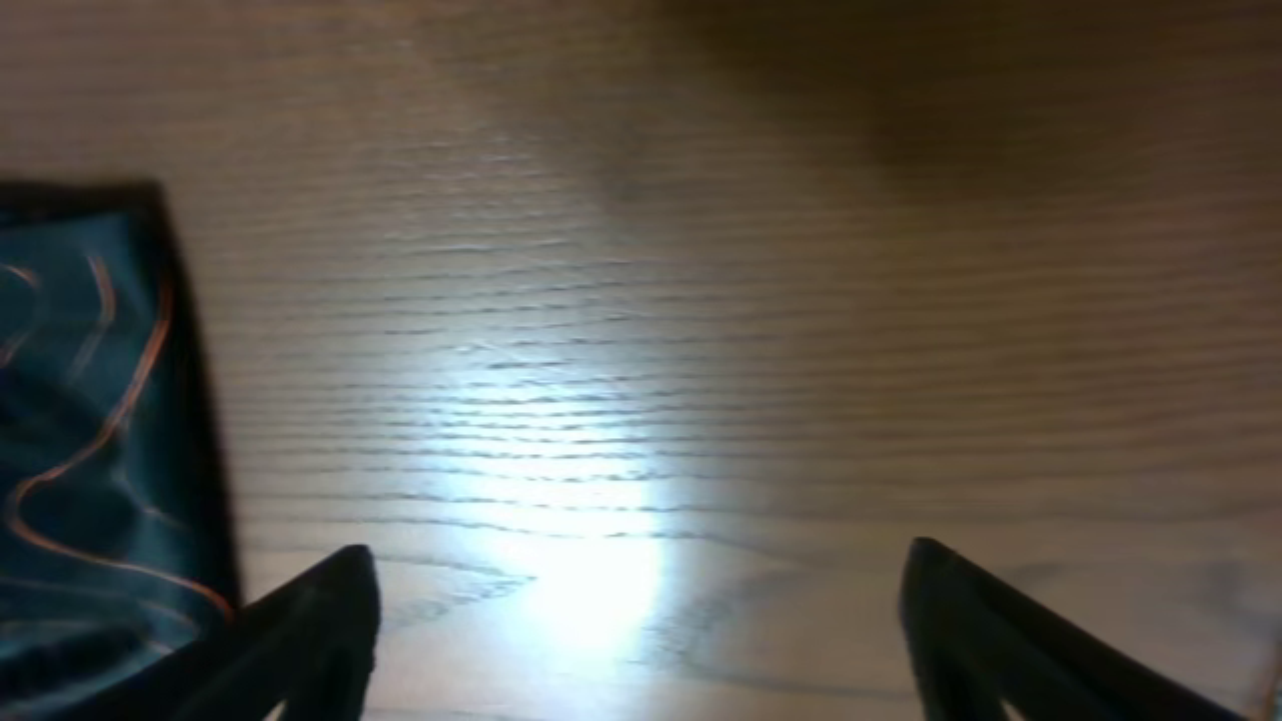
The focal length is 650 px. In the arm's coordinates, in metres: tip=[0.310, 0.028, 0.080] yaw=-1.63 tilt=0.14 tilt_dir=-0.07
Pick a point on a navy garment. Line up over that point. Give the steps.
Navy garment: at (117, 573)
Where the gripper would land: (636, 386)
Gap right in the picture ≈ -0.161 m
Gap up in the picture ≈ -0.062 m
Picture right, in the arm's axes = (cos(yaw), sin(yaw)) = (cos(-1.63), sin(-1.63)) = (-0.059, -0.998)
Picture up, in the arm's axes = (-sin(yaw), cos(yaw)) = (0.998, -0.059)
Move = gap right * picture right + gap up * picture up = -0.161 * (-0.059, -0.998) + (-0.062) * (0.998, -0.059) = (-0.052, 0.164) m
Target = tip + move = (0.310, 0.028) + (-0.052, 0.164) = (0.258, 0.192) m
Length of the move = sqrt((-0.052)^2 + 0.164^2) = 0.172 m
Lined up already (within 0.02 m)? 0.172 >= 0.02, so no
